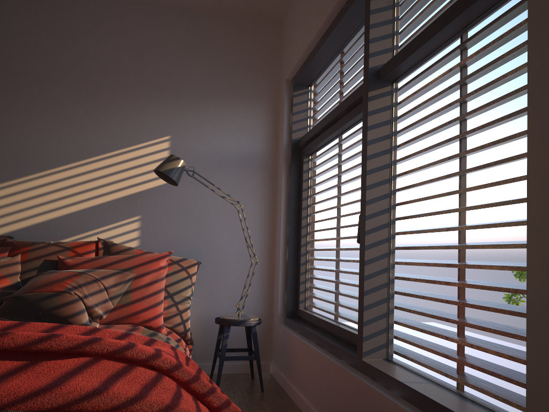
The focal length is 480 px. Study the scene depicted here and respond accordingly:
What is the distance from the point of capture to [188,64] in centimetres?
388

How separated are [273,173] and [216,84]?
857 mm

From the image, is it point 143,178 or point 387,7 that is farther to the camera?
point 143,178

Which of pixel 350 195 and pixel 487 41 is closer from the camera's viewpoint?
pixel 487 41

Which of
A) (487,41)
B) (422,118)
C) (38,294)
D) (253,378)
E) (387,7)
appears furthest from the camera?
(253,378)

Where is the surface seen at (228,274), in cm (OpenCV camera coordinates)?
(-37, 55, 379)

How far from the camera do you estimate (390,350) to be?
2163 millimetres

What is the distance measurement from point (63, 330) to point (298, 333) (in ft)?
5.58

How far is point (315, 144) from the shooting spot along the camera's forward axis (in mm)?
3385

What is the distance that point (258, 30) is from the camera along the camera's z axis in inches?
159

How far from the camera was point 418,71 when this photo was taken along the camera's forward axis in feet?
6.85

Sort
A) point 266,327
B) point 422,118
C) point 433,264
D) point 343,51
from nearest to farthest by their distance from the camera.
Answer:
1. point 433,264
2. point 422,118
3. point 343,51
4. point 266,327

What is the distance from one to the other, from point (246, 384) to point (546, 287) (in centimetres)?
271

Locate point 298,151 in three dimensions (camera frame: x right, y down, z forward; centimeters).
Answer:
(19, -42, 375)

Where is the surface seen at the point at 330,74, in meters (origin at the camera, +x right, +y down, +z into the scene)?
(0.38, -0.89, 3.30)

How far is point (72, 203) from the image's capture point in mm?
3592

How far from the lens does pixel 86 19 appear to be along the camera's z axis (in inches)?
148

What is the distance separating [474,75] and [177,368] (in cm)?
149

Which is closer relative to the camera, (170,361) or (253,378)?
(170,361)

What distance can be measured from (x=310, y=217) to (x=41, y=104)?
7.20ft

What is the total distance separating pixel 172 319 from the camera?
3140mm

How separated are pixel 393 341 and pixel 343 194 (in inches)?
40.6

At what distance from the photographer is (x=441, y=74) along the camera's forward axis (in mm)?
1901
